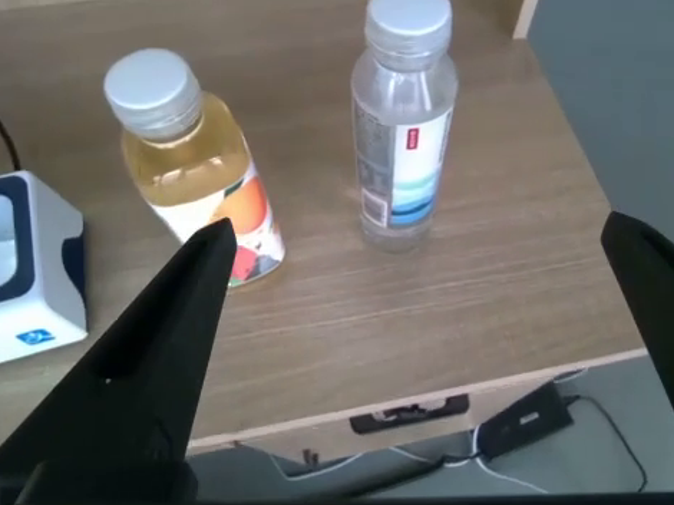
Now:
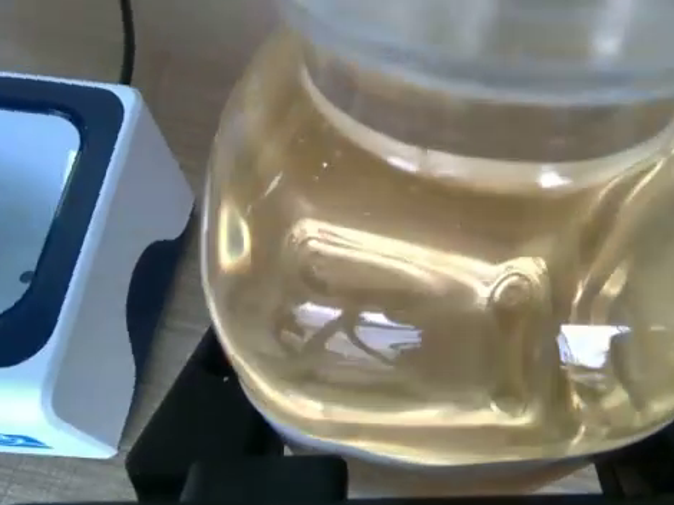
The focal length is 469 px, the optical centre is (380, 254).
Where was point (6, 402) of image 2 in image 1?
[28, 310]
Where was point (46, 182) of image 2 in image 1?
[3, 226]
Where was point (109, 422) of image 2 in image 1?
[77, 318]
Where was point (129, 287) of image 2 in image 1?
[61, 259]
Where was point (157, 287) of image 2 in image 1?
[77, 260]
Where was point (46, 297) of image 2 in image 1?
[26, 267]
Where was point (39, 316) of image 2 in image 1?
[26, 275]
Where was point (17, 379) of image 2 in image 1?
[28, 299]
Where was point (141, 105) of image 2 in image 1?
[31, 176]
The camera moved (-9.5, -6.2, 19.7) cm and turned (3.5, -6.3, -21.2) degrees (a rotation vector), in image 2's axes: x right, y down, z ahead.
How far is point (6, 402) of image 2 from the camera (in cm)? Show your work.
In image 1: (28, 310)
Lens distortion: too large to triangulate
Estimated depth ≈ 12.0 cm
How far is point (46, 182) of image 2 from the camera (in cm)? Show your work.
In image 1: (3, 226)
Lens distortion: too large to triangulate
Estimated depth ≈ 14.7 cm
